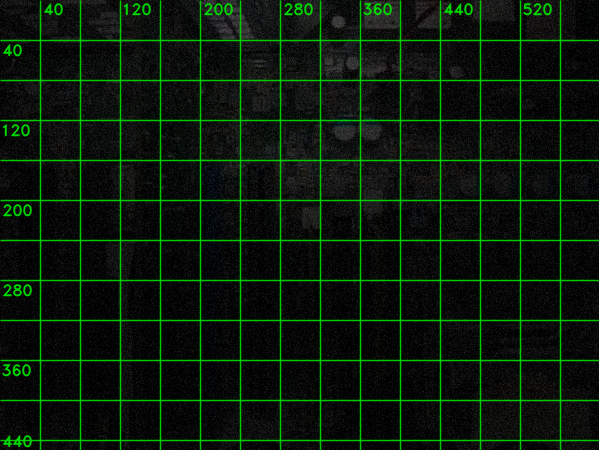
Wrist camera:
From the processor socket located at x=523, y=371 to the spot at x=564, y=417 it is 0.9 inches.
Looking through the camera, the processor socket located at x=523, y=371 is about 7.5 inches away.
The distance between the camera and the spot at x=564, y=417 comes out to 7.5 inches.
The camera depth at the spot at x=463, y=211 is 7.7 inches.
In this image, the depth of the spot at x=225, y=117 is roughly 7.9 inches.
